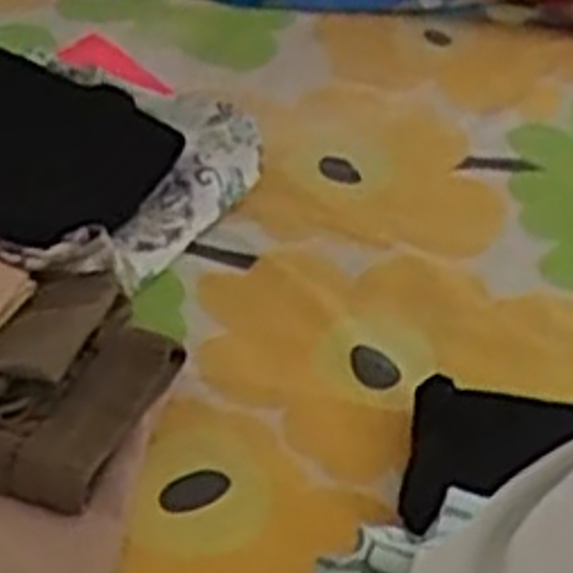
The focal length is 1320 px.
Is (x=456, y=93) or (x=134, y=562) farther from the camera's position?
(x=456, y=93)

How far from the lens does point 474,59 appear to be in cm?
147.7

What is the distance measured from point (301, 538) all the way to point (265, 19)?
2.795 ft

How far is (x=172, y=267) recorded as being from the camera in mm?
1066

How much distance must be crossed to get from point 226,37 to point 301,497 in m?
0.76

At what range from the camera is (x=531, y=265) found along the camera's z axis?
112.7 centimetres

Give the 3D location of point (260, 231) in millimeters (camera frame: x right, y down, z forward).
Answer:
(-22, -47, 1131)

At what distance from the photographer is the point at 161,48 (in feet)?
4.60

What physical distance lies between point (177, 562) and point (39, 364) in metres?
0.16

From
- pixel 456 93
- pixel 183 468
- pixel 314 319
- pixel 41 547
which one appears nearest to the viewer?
pixel 41 547

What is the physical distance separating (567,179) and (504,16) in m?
0.36

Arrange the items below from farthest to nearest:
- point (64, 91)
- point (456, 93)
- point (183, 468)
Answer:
point (456, 93), point (64, 91), point (183, 468)

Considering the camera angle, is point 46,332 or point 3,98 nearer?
point 46,332

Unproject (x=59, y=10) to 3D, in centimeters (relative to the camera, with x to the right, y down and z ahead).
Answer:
(-26.1, -31.8, 152.3)

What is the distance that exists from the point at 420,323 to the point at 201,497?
27.5cm

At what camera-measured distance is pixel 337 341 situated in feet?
3.29

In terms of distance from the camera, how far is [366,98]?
1387 mm

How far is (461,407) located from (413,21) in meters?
0.76

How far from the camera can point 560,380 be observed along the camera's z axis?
3.180 ft

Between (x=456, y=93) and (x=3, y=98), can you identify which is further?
(x=456, y=93)

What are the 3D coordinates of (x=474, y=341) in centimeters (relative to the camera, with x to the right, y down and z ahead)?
(14.3, 4.3, 102.3)

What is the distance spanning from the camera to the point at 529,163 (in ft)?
4.17

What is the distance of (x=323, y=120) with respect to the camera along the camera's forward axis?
1.30 metres
